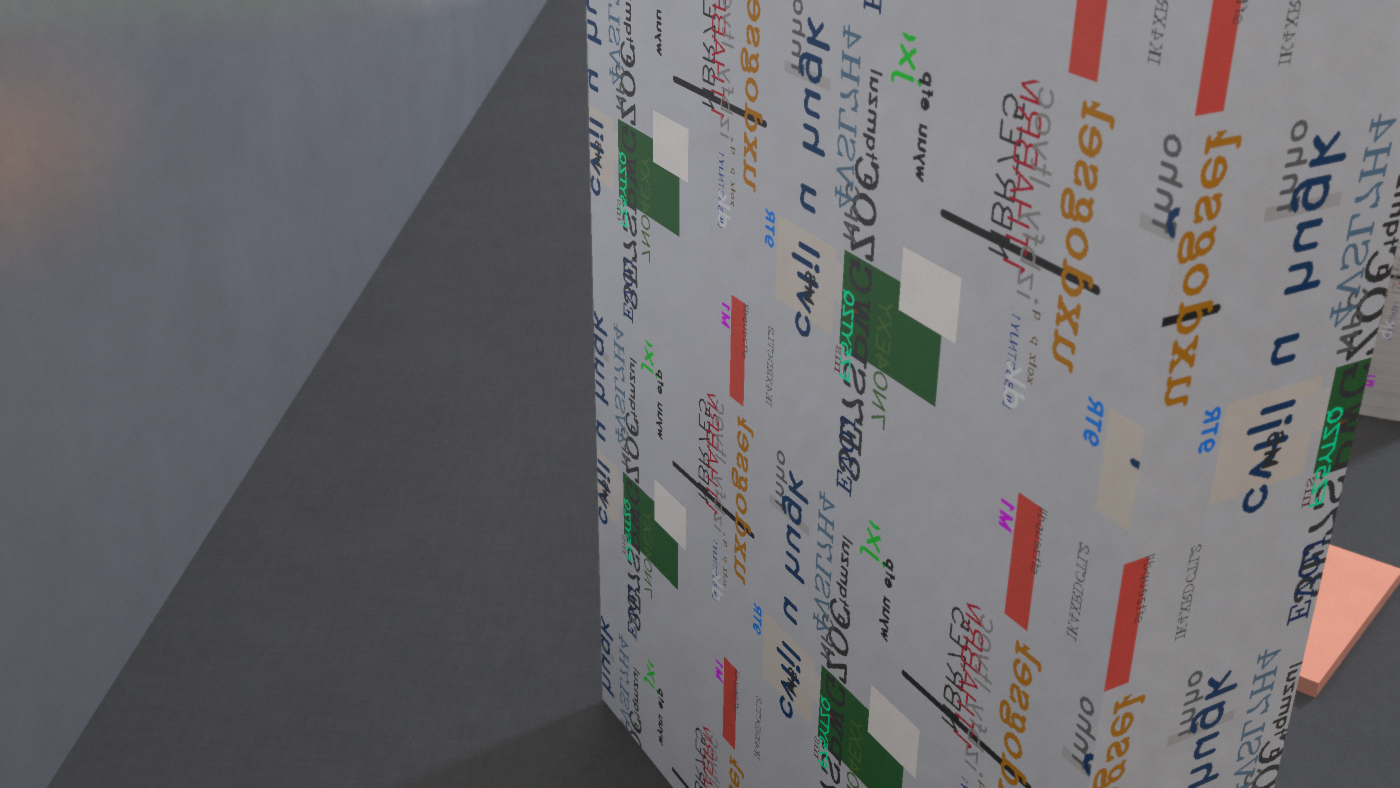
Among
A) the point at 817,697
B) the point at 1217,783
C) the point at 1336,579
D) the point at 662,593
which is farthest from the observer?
the point at 1336,579

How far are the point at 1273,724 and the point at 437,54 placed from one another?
75.7cm

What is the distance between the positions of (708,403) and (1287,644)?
0.15m

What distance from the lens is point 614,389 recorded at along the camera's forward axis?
43.1 cm

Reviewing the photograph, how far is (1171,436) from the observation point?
0.25 meters

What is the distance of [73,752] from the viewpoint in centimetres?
46.9

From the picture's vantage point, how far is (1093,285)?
0.25m

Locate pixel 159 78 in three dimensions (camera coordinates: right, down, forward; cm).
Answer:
(-18.3, -10.7, 52.2)

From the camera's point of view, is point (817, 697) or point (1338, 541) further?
point (1338, 541)

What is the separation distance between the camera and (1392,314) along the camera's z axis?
0.65 m

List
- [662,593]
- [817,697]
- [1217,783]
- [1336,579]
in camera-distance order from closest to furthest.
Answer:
[1217,783]
[817,697]
[662,593]
[1336,579]

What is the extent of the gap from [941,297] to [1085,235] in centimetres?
4.2

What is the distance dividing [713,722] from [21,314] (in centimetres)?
22.4

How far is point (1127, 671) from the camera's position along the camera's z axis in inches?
10.62

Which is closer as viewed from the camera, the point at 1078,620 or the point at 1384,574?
the point at 1078,620

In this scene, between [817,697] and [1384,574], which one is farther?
[1384,574]

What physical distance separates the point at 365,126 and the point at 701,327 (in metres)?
0.46

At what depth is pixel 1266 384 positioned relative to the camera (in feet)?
0.84

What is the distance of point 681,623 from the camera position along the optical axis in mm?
425

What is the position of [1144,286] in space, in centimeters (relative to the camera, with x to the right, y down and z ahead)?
(6.9, -1.7, 23.9)

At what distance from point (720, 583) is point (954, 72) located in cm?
17.1

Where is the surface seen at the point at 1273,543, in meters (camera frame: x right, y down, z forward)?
(0.103, 0.027, 0.276)

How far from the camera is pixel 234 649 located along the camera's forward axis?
1.695 ft
